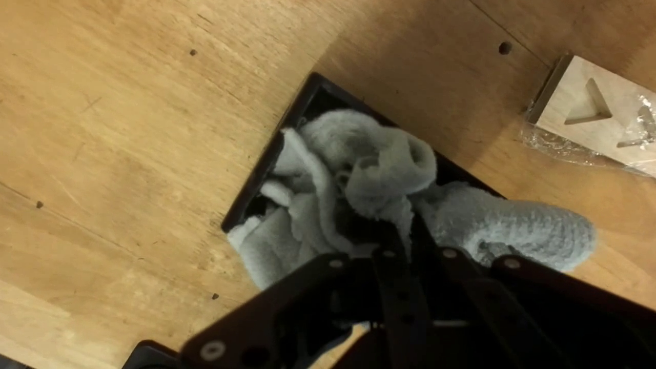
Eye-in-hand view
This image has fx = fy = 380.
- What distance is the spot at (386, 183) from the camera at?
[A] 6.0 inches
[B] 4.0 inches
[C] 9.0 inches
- [A]
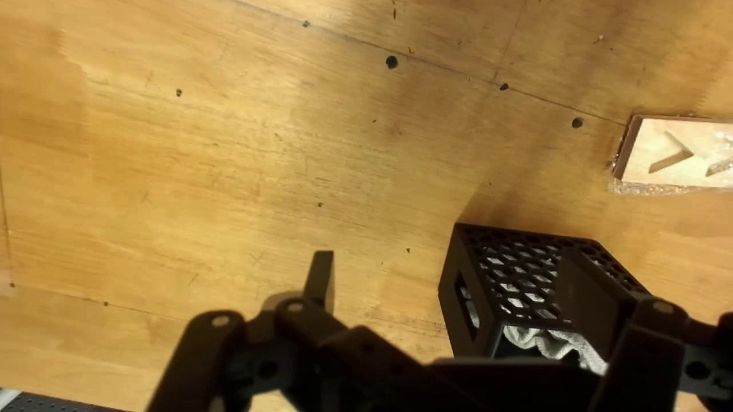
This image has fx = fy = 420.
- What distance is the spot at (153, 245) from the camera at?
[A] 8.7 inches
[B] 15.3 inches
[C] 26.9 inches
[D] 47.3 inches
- [B]
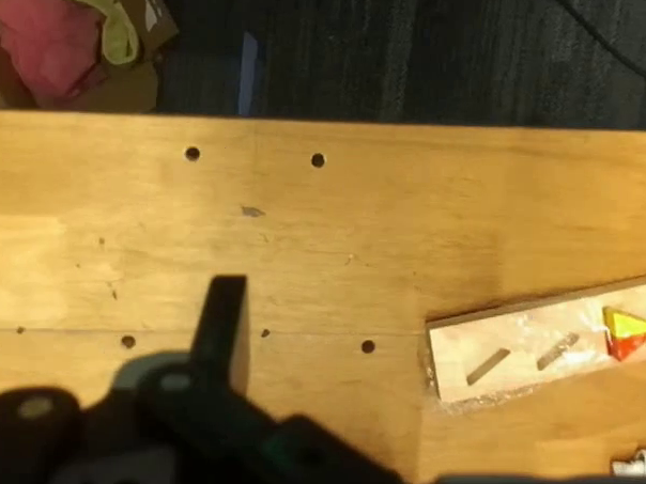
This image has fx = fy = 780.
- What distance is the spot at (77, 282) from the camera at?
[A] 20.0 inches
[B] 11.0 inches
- [A]
